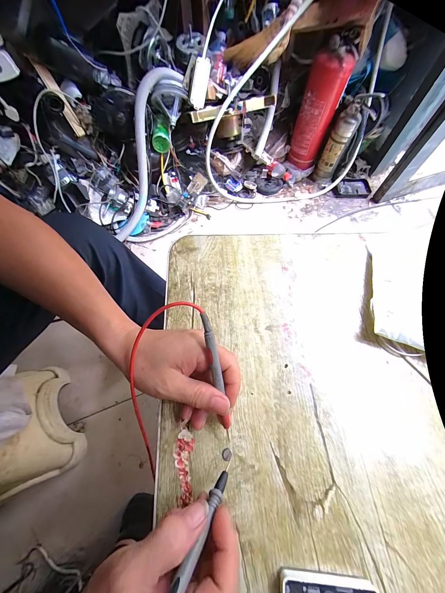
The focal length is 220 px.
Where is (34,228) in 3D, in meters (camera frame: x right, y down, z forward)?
(-0.218, -0.080, 0.260)

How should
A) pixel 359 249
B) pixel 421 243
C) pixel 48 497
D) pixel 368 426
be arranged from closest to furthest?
pixel 368 426 < pixel 359 249 < pixel 48 497 < pixel 421 243

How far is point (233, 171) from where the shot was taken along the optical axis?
1051mm

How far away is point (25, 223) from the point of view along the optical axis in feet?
0.84

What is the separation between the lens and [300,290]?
35.1cm

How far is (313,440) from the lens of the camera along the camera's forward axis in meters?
0.26

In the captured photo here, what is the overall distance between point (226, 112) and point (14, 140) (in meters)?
0.78

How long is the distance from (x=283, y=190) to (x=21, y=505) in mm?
1449

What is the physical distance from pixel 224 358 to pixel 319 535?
0.20 metres

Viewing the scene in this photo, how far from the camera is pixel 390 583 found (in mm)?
212

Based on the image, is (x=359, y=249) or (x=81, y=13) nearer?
(x=359, y=249)

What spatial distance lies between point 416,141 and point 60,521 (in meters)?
1.67

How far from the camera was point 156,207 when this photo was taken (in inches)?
39.48

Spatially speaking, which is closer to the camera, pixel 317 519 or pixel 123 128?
pixel 317 519

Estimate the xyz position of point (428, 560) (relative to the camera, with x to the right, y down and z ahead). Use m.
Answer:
(0.203, 0.260, 0.220)

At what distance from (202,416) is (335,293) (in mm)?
262

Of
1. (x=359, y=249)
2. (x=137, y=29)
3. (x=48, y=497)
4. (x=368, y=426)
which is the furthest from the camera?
(x=137, y=29)

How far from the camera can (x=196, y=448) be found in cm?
25.0

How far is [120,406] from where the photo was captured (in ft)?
2.24

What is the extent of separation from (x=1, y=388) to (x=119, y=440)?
325 millimetres

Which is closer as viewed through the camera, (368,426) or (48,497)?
(368,426)

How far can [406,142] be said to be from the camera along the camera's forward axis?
3.442 ft

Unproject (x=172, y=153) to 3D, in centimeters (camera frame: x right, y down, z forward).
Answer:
(-21.6, -61.5, 96.0)
